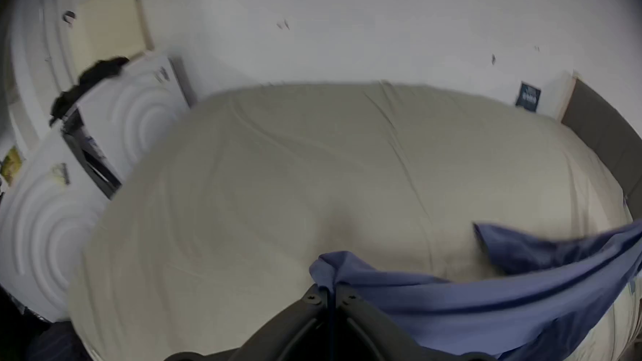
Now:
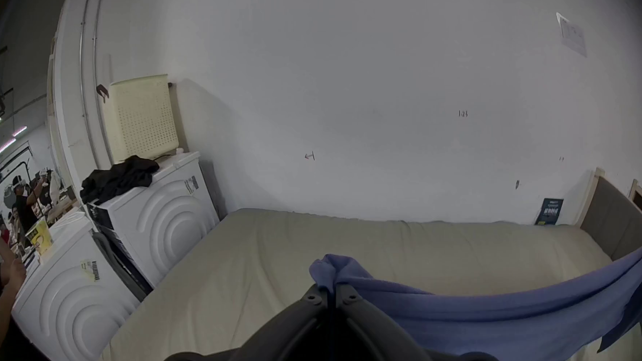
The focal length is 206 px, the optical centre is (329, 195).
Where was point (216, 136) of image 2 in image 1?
[184, 29]
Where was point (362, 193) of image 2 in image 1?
[337, 58]
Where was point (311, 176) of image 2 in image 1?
[285, 45]
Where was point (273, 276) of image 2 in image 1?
[253, 122]
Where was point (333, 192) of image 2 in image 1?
[307, 59]
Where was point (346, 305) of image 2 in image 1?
on the gripper
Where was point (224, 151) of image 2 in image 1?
[193, 41]
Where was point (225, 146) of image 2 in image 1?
[194, 36]
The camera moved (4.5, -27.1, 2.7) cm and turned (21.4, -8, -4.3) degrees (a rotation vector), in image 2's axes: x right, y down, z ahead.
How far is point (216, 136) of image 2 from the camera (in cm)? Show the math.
Same point in image 1: (184, 29)
Lens distortion: too large to triangulate
Estimated depth ~ 98.7 cm
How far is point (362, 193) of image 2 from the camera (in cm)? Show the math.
Same point in image 1: (337, 58)
Lens distortion: too large to triangulate
Estimated depth ~ 91.9 cm
